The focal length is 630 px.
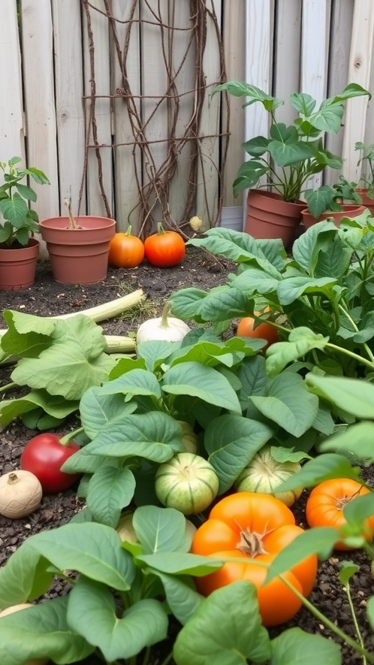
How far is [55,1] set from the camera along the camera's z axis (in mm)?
3238

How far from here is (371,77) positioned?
417 cm

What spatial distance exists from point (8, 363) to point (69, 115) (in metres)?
1.76

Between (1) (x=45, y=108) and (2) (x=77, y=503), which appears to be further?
(1) (x=45, y=108)

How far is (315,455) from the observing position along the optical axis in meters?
1.67

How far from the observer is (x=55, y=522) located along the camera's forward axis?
153cm

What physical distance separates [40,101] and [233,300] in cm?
213

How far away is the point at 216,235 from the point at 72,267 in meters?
1.47

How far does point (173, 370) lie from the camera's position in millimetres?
1468

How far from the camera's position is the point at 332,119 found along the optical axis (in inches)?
129

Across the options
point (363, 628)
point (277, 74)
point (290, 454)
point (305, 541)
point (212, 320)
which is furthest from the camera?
point (277, 74)

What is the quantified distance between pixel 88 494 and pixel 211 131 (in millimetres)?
2979

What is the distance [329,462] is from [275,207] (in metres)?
2.98

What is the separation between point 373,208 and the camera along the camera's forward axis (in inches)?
156

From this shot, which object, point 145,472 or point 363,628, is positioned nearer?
point 363,628

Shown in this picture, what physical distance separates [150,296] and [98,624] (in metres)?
2.23

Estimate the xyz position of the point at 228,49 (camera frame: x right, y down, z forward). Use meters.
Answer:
(0.25, -1.71, 3.75)

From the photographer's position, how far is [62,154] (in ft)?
11.3

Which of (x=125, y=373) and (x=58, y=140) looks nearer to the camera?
(x=125, y=373)

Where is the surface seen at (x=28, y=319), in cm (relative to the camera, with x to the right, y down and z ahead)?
(-49, -4, 193)

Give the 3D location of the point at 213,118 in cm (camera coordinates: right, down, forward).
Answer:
(16, -131, 380)

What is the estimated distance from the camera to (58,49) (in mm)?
3306

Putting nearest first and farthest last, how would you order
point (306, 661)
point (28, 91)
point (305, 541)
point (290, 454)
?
point (305, 541) < point (306, 661) < point (290, 454) < point (28, 91)
